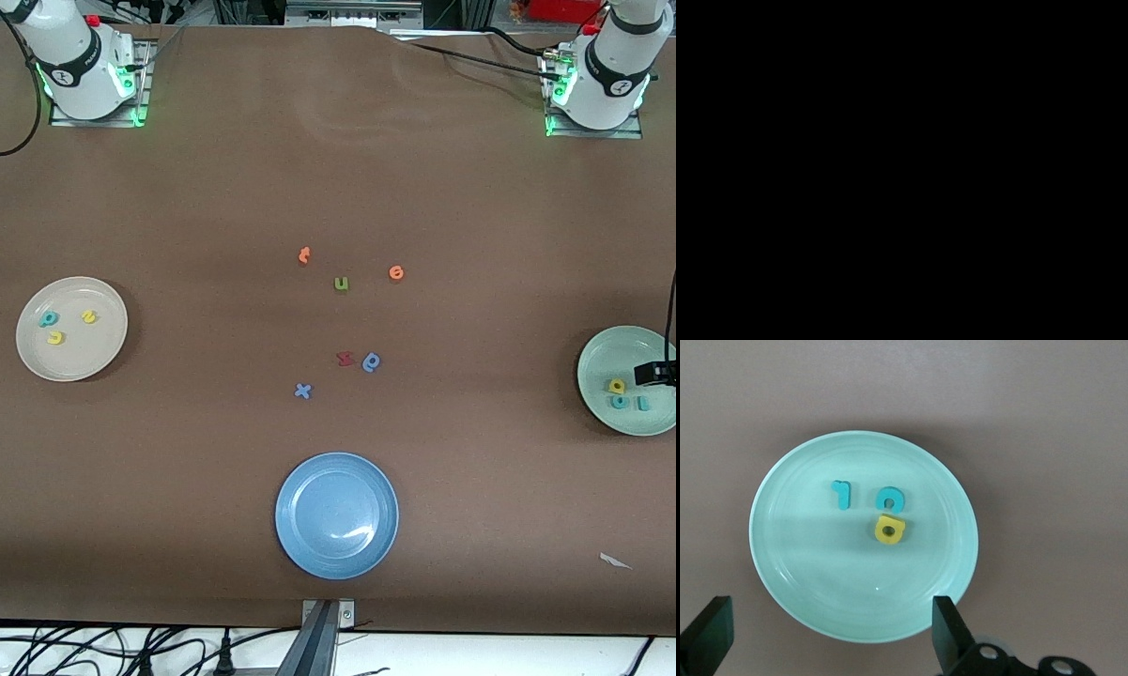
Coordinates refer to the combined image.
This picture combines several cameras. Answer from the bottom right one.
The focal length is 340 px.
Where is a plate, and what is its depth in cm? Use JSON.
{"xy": [826, 559], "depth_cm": 31.7}
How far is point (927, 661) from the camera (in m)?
0.342
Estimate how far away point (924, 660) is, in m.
0.342
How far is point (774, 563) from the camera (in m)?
0.313
